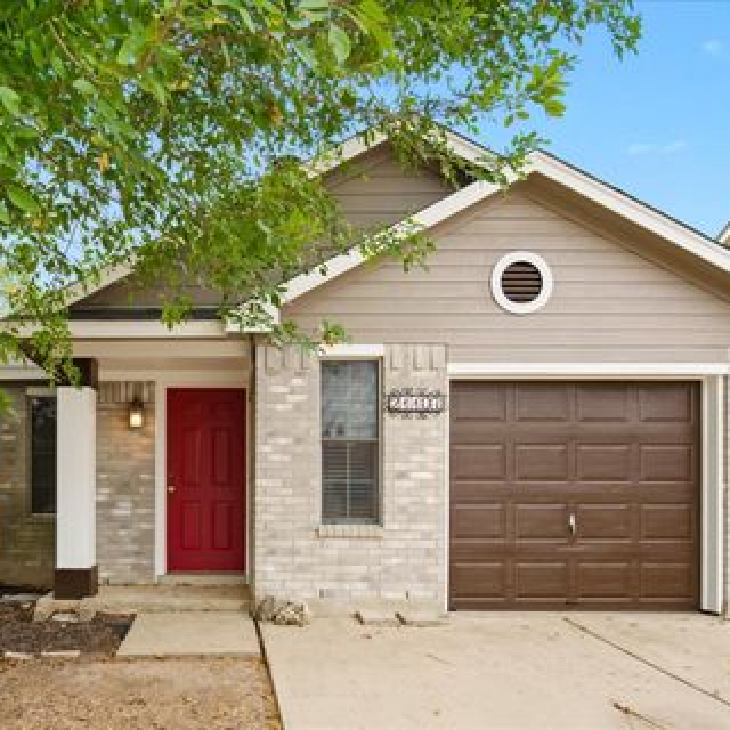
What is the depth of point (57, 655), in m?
7.043
